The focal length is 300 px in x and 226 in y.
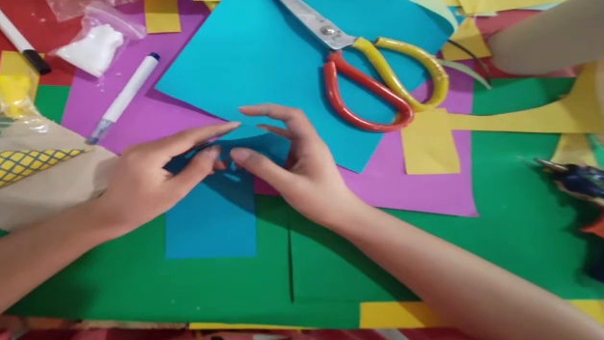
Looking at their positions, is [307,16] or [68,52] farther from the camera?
[307,16]

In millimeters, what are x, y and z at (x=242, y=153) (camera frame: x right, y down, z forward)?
(-42, -15, 215)

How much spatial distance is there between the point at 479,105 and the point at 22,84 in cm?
42.2

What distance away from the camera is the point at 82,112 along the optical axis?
22.4 cm

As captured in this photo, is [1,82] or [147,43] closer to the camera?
[1,82]

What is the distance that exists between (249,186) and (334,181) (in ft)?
0.25

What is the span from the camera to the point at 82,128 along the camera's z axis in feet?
0.74

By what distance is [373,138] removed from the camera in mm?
310

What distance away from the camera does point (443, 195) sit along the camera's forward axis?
0.33m

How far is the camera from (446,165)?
1.087 ft

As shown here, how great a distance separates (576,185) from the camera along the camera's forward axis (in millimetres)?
358

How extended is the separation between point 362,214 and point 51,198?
25.0cm

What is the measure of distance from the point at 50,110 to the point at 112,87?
0.210ft

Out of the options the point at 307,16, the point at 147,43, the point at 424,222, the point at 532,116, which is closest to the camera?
the point at 147,43

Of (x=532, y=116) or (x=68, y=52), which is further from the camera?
(x=532, y=116)

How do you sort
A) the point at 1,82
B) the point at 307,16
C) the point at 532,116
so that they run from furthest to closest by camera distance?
1. the point at 532,116
2. the point at 307,16
3. the point at 1,82

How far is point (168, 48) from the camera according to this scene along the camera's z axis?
24.7cm

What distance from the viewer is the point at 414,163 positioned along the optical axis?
32.2cm

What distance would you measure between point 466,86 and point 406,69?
63mm

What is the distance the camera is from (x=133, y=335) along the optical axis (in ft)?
0.80

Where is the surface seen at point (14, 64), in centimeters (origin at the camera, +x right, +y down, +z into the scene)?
(-25.7, -12.5, 20.1)

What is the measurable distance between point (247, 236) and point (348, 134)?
0.15 m

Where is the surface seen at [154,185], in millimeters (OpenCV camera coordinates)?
(-97, 16, 188)
